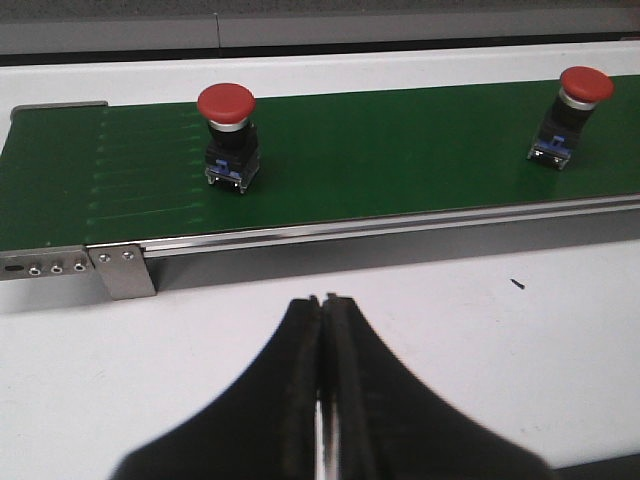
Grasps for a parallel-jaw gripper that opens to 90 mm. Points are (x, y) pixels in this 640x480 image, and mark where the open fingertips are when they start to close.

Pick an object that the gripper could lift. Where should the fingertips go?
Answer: [[532, 99], [609, 129]]

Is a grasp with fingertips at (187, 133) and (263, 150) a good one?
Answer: Yes

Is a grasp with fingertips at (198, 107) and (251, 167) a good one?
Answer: Yes

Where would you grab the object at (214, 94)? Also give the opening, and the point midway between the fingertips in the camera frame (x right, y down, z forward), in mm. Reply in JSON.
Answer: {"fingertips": [[186, 137], [271, 130]], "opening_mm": 59, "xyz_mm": [-64, -60, 347]}

